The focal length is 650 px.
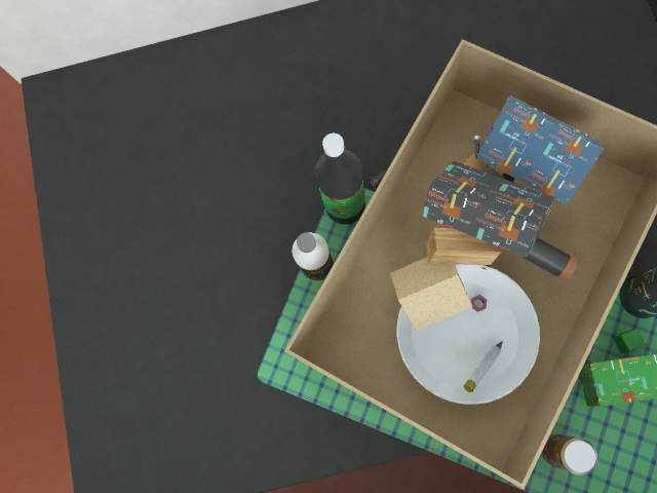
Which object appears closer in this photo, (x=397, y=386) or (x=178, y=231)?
(x=397, y=386)

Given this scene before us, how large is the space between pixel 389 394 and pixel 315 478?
0.625 feet

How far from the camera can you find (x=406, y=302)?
1035 millimetres

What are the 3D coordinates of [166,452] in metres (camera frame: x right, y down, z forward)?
(-0.286, 0.364, 1.149)

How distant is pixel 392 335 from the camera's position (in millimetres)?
1159

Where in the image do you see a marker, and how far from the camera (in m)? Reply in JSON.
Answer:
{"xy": [482, 368], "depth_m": 1.085}

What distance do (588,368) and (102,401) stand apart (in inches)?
33.44

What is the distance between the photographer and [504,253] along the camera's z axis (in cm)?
117.7

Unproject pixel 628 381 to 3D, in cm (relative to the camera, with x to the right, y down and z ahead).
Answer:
(48.3, 21.7, 104.4)

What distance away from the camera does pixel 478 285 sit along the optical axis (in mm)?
1164

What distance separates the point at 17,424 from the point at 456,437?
1.466m

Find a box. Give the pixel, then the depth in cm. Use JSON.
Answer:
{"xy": [430, 292], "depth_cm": 102.8}

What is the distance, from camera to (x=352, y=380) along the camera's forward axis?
114.7cm

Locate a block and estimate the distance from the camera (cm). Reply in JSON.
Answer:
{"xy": [459, 248], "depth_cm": 101.6}

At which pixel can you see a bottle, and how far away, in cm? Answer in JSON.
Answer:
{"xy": [312, 257], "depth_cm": 104.9}

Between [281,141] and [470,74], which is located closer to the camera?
[470,74]

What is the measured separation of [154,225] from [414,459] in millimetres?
1061

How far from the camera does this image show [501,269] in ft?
3.842

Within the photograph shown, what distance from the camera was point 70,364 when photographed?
1201 mm

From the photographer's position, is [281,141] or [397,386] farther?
[281,141]

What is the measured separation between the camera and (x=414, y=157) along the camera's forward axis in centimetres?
122.4
